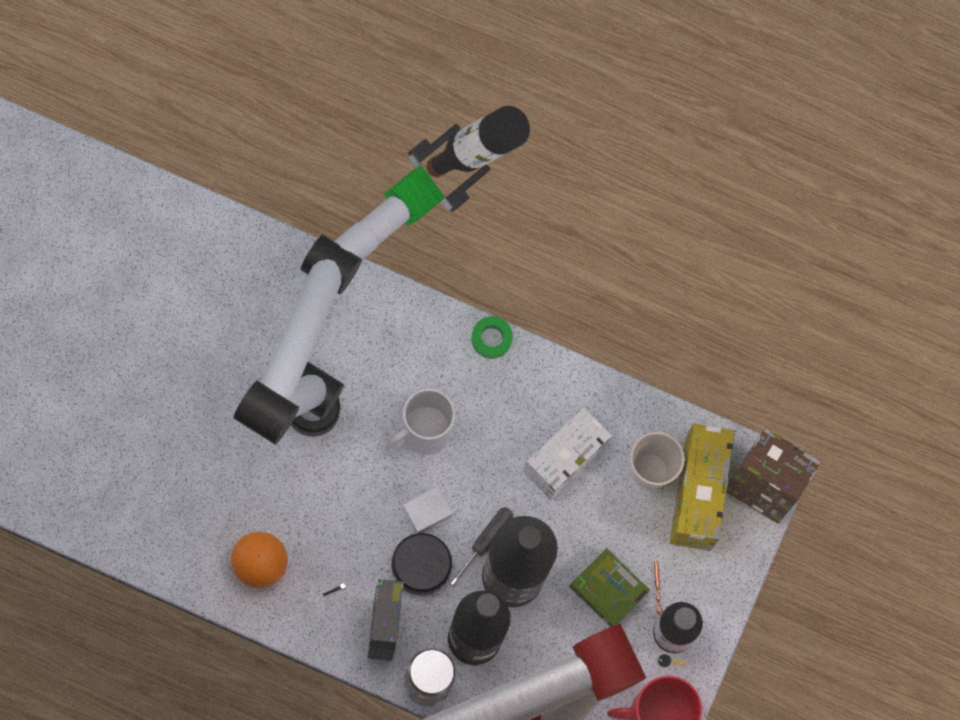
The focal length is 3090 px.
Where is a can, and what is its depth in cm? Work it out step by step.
Location: (421, 564)
Opposite edges: (421, 533), (421, 595)
Size in pixels = 595 − 533 = 62 px
Real size ≈ 8.7 cm
Distance = focal length × real size / size in pixels = 3090 × 8.7 / 62 = 433.6 cm
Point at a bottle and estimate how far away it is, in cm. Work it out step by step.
Location: (478, 627)
Opposite edges: (453, 618), (504, 637)
Size in pixels = √((504 − 453)² + (637 − 618)²) = 54 px
Real size ≈ 7.3 cm
Distance = focal length × real size / size in pixels = 3090 × 7.3 / 54 = 417.7 cm
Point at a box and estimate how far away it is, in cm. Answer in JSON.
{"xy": [385, 619], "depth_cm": 416.9}
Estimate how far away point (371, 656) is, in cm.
430.9
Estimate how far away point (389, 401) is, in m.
4.420
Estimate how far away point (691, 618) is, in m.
4.241
